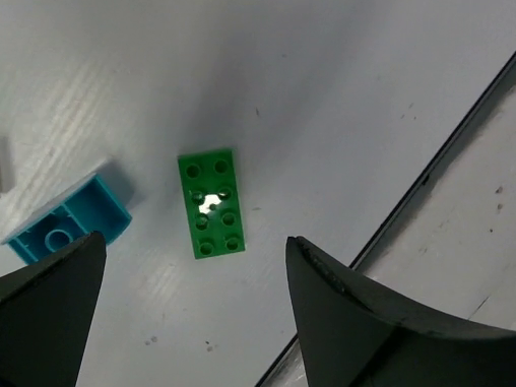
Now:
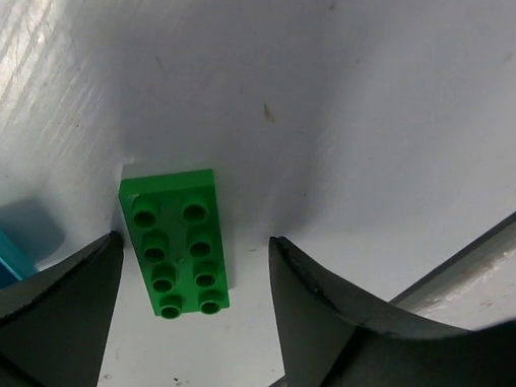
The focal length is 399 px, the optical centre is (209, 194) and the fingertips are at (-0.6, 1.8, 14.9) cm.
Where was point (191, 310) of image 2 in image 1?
[220, 247]
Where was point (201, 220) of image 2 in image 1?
[225, 173]
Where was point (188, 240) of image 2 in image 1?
[217, 188]
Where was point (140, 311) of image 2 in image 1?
[183, 256]
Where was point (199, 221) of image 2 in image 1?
[223, 174]
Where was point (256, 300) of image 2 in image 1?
[263, 253]
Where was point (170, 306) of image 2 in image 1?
[206, 243]
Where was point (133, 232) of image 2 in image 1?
[183, 179]
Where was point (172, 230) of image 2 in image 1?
[207, 179]
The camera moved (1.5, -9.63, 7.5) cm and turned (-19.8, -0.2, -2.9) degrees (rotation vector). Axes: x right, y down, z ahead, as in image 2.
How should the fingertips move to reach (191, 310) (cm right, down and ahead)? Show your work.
In image 1: (220, 247)
Lens distortion: small
With the camera's turn undone = (220, 247) rotated by (19.8, 0.2, 2.9) degrees = (222, 108)
Parallax in y = 108 - 310 = -202 px
Pixels from centre = 108 - 194 = -86 px
Depth = (focal length · move down - pixels from centre · move ahead) / parallax = (399 · (-9.63) - (-86) · 7.5) / (-202) = (-3842.37 - (-645)) / (-202) = -3197.37 / (-202) = 15.8 cm
Right of the camera = (x - centre x) · depth / focal length = (191 - 209) · 15.8 / 399 = -0.7 cm
Down from the camera = (y - centre y) · depth / focal length = (310 - 194) · 15.8 / 399 = 4.6 cm
Offset = (right, down, depth) - fingertips = (-0.7, 4.6, 15.8) - (-0.6, 1.8, 14.9) = (-0.1, 2.8, 0.9) cm
Between the fingers? no
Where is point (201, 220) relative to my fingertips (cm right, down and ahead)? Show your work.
In image 1: (225, 173)
Lens distortion: small
With the camera's turn undone = (225, 173) rotated by (19.8, 0.2, 2.9) degrees = (233, 27)
Parallax in y = 27 - 220 = -193 px
Pixels from centre = 27 - 194 = -167 px
Depth = (focal length · move down - pixels from centre · move ahead) / parallax = (399 · (-9.63) - (-167) · 7.5) / (-193) = (-3842.37 - (-1252.5)) / (-193) = -2589.87 / (-193) = 13.4 cm
Right of the camera = (x - centre x) · depth / focal length = (201 - 209) · 13.4 / 399 = -0.3 cm
Down from the camera = (y - centre y) · depth / focal length = (220 - 194) · 13.4 / 399 = 0.9 cm
Offset = (right, down, depth) - fingertips = (-0.3, 0.9, 13.4) - (-0.6, 1.8, 14.9) = (0.3, -0.9, -1.5) cm
Between the fingers? maybe
